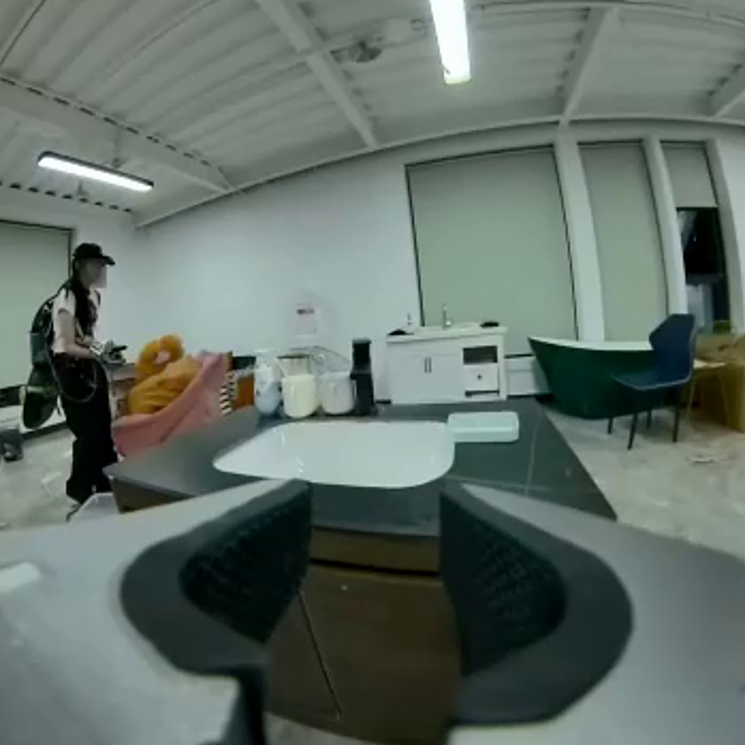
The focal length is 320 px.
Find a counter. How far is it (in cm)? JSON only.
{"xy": [545, 466], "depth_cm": 40.7}
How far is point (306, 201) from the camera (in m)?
3.51
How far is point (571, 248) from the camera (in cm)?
291.7
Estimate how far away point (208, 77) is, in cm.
192.2
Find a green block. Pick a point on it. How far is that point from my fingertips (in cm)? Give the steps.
Where the fingertips would meet: pixel (355, 479), depth ≈ 10.7 cm
Green block: pixel (485, 423), depth ≈ 55.3 cm
Forward = object depth - fingertip depth = 55.3 - 10.7 = 44.6 cm
Right of the fingertips ≈ 20.6 cm
Down from the fingertips ≈ 12.1 cm
Total distance = √(forward² + right² + down²) = √(44.6² + 20.6² + 12.1²) = 50.6 cm
